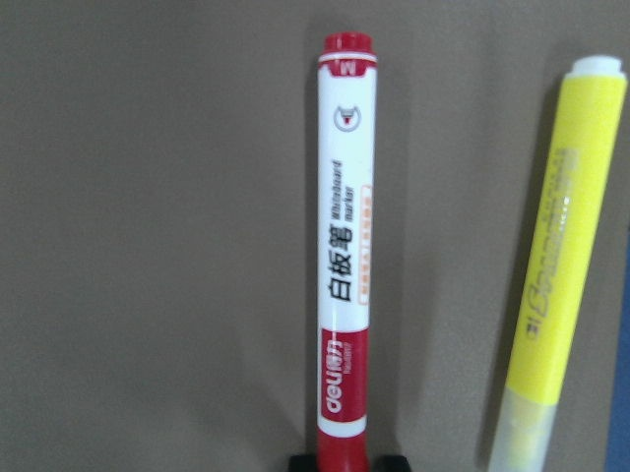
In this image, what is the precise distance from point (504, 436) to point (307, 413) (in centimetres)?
6.2

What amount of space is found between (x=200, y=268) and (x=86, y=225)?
3.7 cm

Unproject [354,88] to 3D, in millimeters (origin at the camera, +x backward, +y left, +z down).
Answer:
(-117, -10, -38)

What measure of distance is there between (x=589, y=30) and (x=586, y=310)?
3.24 inches

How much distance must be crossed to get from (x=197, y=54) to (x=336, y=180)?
5.4cm

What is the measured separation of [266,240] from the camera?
13.9 centimetres

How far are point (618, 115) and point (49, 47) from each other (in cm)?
15.7

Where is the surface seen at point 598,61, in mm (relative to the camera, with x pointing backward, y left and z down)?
(-119, -74, -46)

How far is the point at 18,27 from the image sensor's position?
128 millimetres

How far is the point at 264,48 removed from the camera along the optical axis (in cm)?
12.9

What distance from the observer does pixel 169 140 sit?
13.4 cm

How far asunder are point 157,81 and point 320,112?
0.049 metres

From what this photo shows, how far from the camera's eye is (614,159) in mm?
133

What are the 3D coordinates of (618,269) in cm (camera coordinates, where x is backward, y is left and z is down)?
(-13.9, -9.3, 1.0)

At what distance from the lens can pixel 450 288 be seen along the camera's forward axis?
0.141m

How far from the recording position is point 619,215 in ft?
0.446

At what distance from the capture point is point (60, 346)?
14.5 centimetres

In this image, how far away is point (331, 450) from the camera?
0.135 metres
